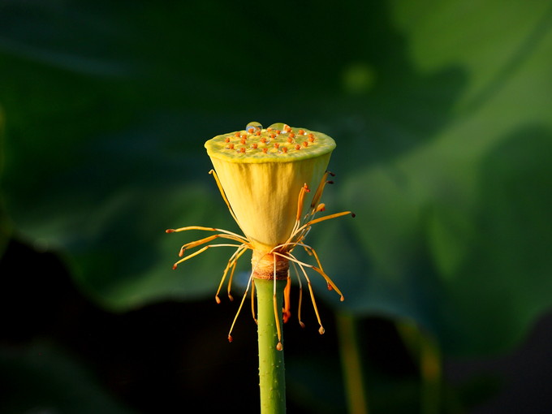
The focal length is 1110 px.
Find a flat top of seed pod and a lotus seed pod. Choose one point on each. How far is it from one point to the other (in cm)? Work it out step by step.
Flat top of seed pod: at (269, 144), depth ~ 34.6 cm
Lotus seed pod: at (269, 176), depth ~ 33.7 cm
Gap across the image ~ 1.0 cm
Depth gap = 34.6 - 33.7 = 0.9 cm
Distance = sqrt(gap across the image**2 + depth gap**2) = sqrt(1.0**2 + 0.9**2) = 1.3 cm
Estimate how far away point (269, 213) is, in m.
0.34
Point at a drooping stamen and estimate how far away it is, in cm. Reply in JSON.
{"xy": [276, 307], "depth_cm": 34.2}
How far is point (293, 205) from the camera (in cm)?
34.6
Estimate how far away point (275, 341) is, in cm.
34.3
